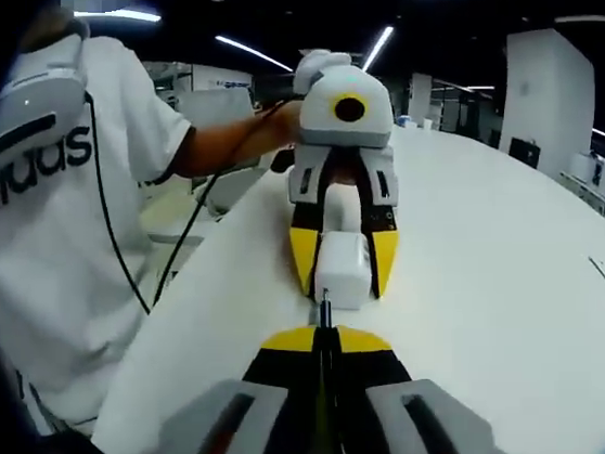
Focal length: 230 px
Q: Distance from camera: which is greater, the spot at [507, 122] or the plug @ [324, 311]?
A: It's the spot at [507, 122].
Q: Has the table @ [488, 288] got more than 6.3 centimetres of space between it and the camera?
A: yes
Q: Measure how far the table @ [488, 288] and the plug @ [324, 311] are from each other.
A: I'd say 15.4 centimetres.
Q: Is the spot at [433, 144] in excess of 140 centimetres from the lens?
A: no
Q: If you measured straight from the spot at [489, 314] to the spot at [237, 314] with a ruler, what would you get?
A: It comes to 19.6 centimetres.
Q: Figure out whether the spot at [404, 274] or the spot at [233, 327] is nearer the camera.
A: The spot at [233, 327] sits closer.
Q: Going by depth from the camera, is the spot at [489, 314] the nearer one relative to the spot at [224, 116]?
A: yes
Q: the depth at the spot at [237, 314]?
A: Roughly 15.1 centimetres.
